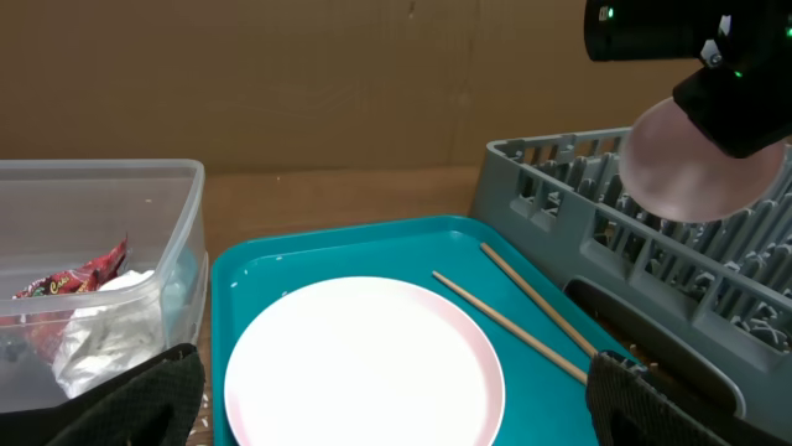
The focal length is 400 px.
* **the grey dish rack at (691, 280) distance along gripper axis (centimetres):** 18
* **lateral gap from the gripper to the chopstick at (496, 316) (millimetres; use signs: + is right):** +88
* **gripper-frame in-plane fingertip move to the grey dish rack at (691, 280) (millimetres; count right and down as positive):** +224, +99
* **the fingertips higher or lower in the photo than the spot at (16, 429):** higher
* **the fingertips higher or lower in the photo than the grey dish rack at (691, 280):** lower
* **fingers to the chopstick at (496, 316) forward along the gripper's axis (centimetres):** 21
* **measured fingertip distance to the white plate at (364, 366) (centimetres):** 22
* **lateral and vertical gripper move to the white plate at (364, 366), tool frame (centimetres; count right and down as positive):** -2, +15
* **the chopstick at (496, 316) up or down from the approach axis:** down
